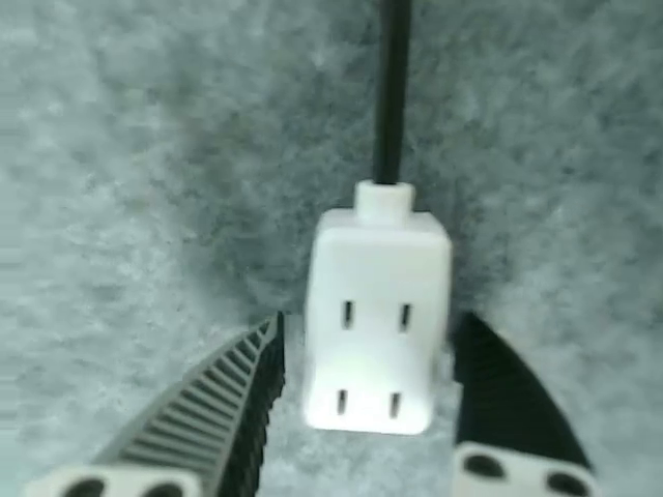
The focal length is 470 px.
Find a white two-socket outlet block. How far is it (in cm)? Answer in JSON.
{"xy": [380, 261], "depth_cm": 10.7}
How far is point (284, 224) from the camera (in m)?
0.134
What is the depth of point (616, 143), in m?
0.122
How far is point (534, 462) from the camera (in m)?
0.072
